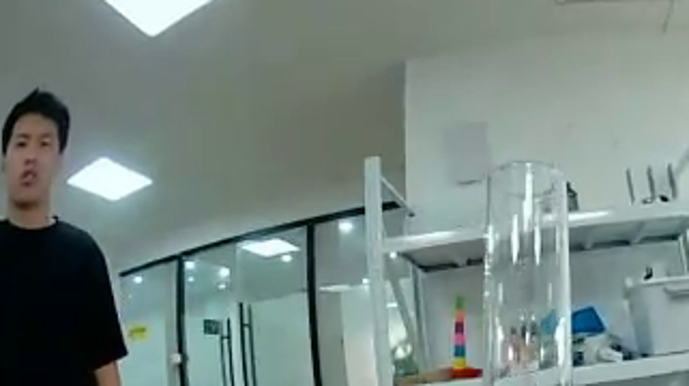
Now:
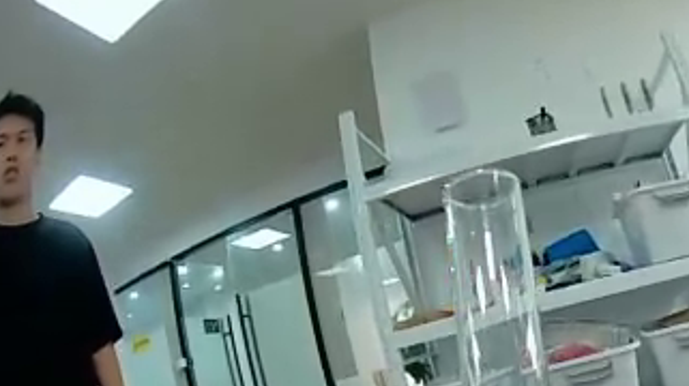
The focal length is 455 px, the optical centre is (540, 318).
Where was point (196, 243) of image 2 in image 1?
[207, 243]
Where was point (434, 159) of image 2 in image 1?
[453, 213]
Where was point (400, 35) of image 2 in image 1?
[436, 77]
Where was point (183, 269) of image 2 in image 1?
[191, 264]
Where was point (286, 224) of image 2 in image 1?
[298, 239]
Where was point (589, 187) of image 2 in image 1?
[602, 262]
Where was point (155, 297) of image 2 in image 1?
[159, 287]
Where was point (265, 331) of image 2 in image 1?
[263, 342]
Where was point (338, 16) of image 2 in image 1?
[377, 47]
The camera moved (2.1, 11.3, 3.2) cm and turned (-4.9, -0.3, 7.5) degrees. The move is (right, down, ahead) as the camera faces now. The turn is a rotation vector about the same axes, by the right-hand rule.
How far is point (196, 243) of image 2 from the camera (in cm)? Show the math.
Match in image 1: (207, 243)
Lens distortion: too large to triangulate
Depth by eye ≈ 321.6 cm
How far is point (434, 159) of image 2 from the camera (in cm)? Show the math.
Match in image 1: (453, 213)
Lens distortion: too large to triangulate
Depth by eye ≈ 180.8 cm
